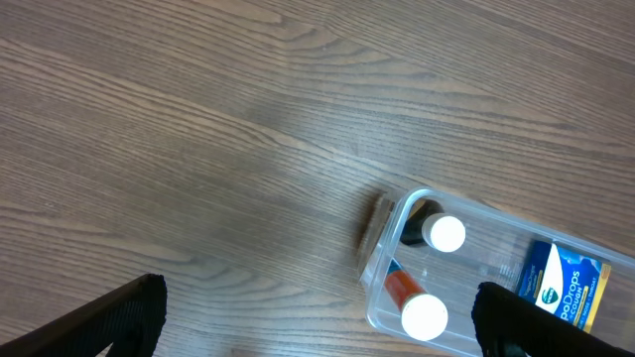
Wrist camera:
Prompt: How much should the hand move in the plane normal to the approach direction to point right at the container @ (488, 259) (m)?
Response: right by 0.205 and down by 0.185

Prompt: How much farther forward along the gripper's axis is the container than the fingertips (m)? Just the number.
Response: 0.235

